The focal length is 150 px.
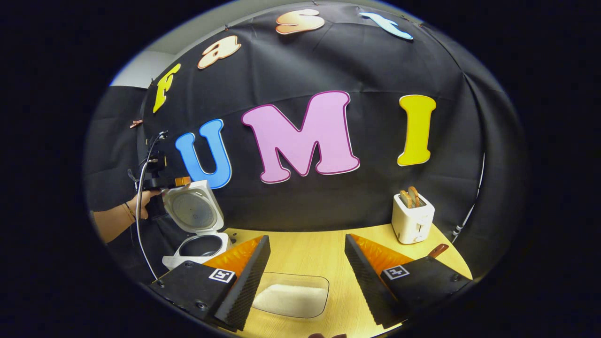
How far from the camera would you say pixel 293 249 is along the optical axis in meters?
0.571

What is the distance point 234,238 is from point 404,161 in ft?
2.978

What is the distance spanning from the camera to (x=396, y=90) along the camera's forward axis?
35.7 centimetres

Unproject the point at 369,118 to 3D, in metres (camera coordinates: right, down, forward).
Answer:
(0.220, -0.201, 0.422)

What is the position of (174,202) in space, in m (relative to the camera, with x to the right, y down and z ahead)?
(-0.460, 0.119, 0.389)

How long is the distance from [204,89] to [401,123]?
0.752 m

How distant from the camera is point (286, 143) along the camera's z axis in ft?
1.565

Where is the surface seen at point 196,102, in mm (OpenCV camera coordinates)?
(-426, -329, 435)

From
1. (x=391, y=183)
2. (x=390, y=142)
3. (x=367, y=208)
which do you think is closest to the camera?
(x=390, y=142)

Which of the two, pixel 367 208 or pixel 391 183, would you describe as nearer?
pixel 391 183

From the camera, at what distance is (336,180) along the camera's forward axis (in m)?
0.524

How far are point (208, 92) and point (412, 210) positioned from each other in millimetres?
890

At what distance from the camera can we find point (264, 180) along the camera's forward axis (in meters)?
0.547

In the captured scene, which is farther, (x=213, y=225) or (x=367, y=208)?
(x=367, y=208)

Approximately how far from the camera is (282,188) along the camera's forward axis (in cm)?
55.8

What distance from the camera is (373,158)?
47.7 cm

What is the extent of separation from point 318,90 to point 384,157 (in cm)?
33.7

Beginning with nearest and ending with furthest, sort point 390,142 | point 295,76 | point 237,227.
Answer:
point 295,76 < point 390,142 < point 237,227

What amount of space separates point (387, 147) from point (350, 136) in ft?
0.471

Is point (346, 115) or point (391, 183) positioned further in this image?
point (391, 183)

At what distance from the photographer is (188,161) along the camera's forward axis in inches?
21.31

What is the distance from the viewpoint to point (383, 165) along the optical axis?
0.484 metres

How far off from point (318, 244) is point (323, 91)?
65.9 centimetres
